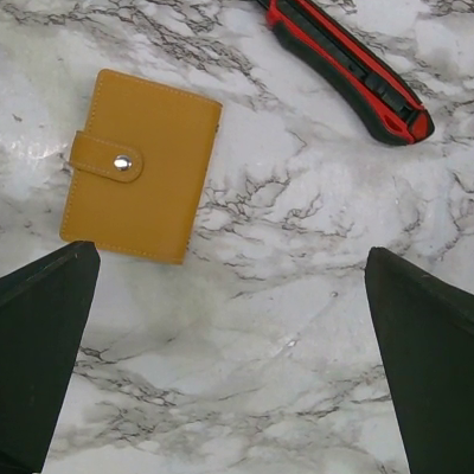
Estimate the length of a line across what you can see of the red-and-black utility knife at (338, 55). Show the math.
Real span ~ 3.2 cm
Opposite edges: (321, 73), (356, 39)
Span in pixels = sqrt((356 - 321)**2 + (73 - 39)**2) = 49 px
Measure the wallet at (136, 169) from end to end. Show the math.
Real span ~ 10.3 cm
Opposite edges: (116, 251), (158, 83)
Span in pixels = sqrt((158 - 116)**2 + (251 - 83)**2) = 173 px
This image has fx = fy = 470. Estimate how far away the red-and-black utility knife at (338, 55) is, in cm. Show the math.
Distance = focal length * real span / span in pixels = 470 * 3.2 / 49 = 30.7 cm
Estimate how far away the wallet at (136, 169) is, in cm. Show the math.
Distance = focal length * real span / span in pixels = 470 * 10.3 / 173 = 28.0 cm
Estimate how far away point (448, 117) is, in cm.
34.3
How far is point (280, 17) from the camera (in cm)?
29.8
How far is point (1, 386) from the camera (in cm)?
9.3
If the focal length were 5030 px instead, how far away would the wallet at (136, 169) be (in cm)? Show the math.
Distance = focal length * real span / span in pixels = 5030 * 10.3 / 173 = 299.5 cm
